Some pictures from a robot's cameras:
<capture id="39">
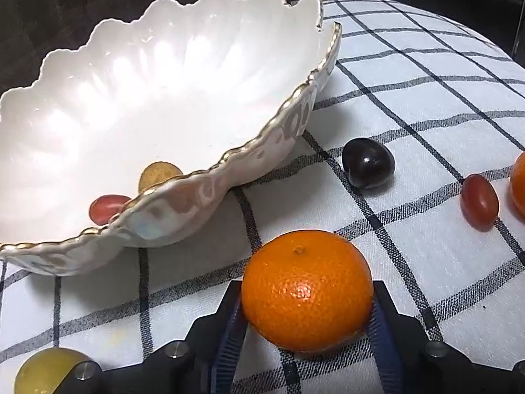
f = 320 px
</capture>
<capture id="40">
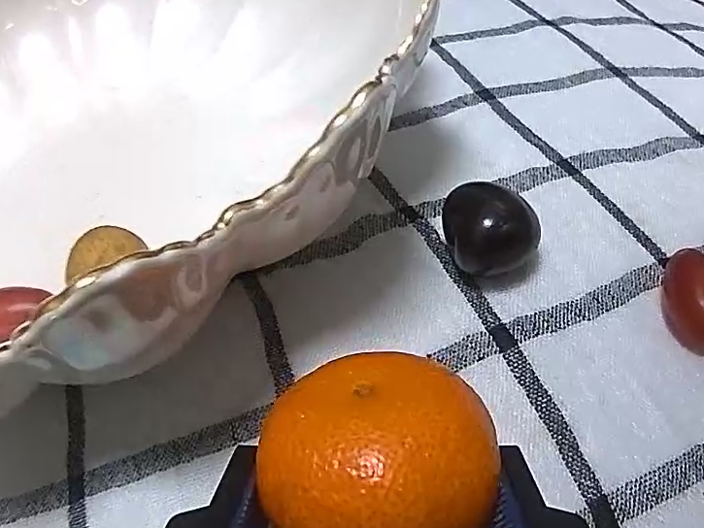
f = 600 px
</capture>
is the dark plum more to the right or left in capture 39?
right
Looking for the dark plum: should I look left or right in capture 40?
right
